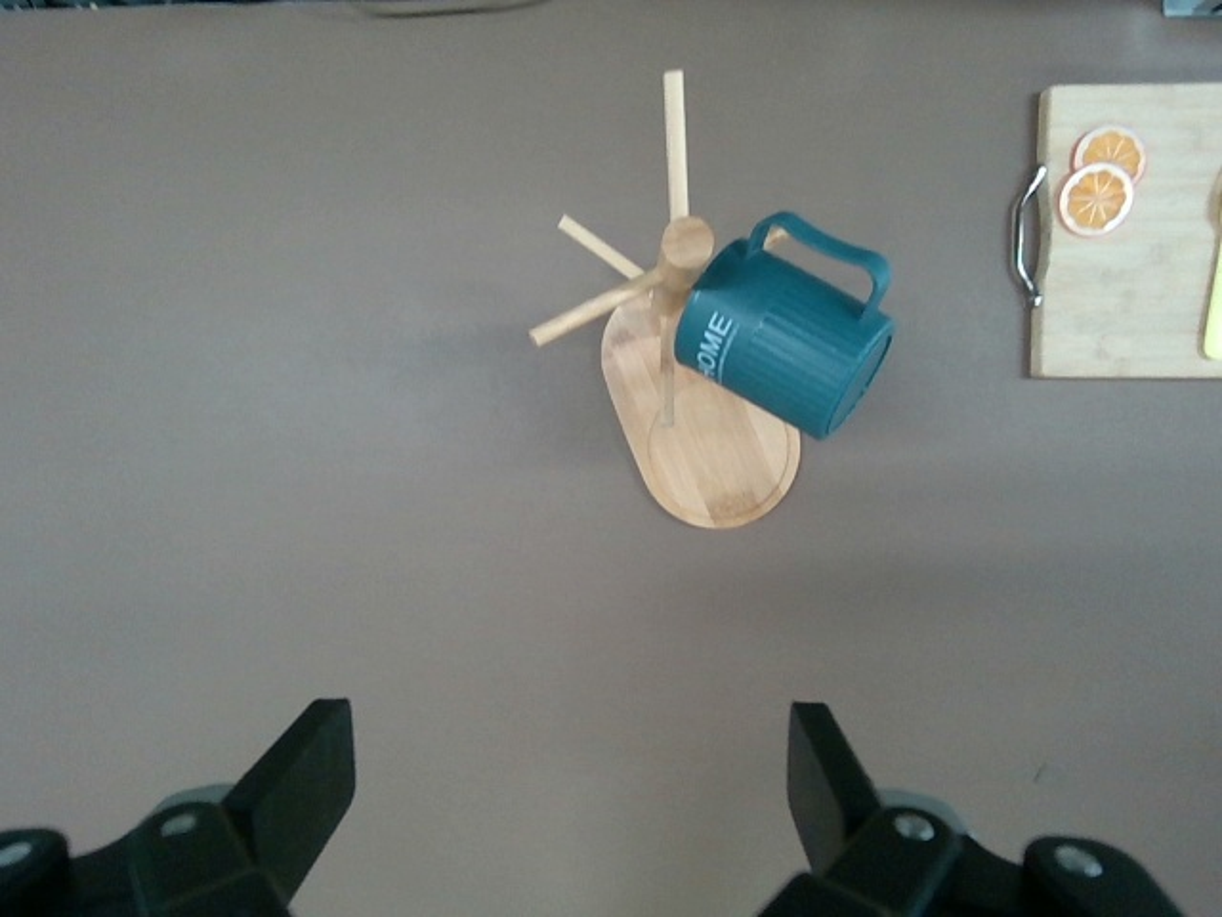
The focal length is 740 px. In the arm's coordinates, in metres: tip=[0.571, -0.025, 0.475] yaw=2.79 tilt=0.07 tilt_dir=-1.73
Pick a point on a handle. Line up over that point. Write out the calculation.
Handle: at (871, 262)
Going straight down, the gripper lands at: (613, 525)
Gap right in the image ≈ 0.135 m
Gap up in the image ≈ 0.154 m
Image right, in the arm's axes = (cos(yaw), sin(yaw)) = (cos(2.79), sin(2.79)) = (-0.939, 0.344)
Image up, in the arm's axes = (-sin(yaw), cos(yaw)) = (-0.344, -0.939)
Move = gap right × image right + gap up × image up = 0.135 × (-0.939, 0.344) + 0.154 × (-0.344, -0.939) = (-0.180, -0.098) m
Goal = tip + move = (0.571, -0.025) + (-0.180, -0.098) = (0.391, -0.123) m
Distance to move = √((-0.180)² + (-0.098)²) = 0.205 m
Lined up before moving (within 0.02 m)? 0.205 ≥ 0.02, so no
